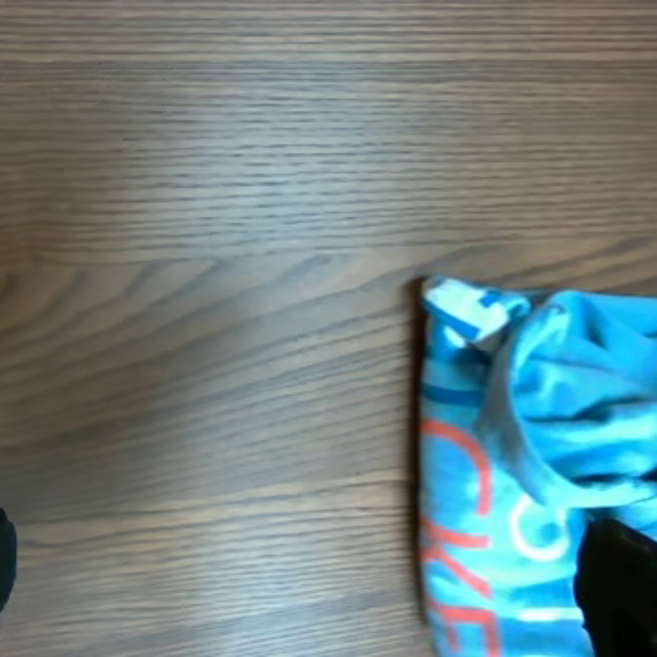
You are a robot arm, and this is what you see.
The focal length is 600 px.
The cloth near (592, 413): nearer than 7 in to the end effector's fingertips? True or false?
false
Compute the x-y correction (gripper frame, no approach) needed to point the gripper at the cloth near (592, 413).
right by 5.4 in, down by 3.4 in
